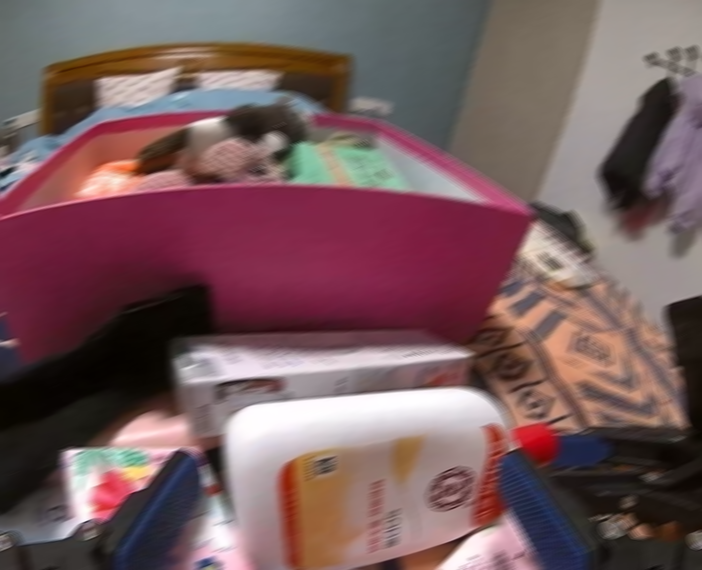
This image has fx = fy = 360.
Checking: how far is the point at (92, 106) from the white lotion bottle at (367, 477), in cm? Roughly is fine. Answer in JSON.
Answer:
{"estimate_cm": 214}
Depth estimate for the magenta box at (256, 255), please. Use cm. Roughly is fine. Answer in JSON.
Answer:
{"estimate_cm": 15}
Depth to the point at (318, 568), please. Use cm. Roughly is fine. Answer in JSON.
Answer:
{"estimate_cm": 9}
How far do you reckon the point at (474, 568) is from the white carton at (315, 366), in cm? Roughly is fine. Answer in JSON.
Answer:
{"estimate_cm": 10}
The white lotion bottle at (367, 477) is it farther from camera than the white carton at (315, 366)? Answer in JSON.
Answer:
{"estimate": false}
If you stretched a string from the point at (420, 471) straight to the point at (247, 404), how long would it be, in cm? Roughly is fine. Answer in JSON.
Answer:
{"estimate_cm": 6}
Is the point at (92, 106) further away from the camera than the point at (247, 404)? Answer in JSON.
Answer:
{"estimate": true}
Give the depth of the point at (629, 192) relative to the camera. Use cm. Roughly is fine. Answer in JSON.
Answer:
{"estimate_cm": 112}
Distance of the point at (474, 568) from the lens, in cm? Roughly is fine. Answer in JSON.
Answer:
{"estimate_cm": 10}
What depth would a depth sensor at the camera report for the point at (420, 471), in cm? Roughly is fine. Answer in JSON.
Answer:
{"estimate_cm": 11}
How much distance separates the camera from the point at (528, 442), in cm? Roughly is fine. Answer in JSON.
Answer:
{"estimate_cm": 13}
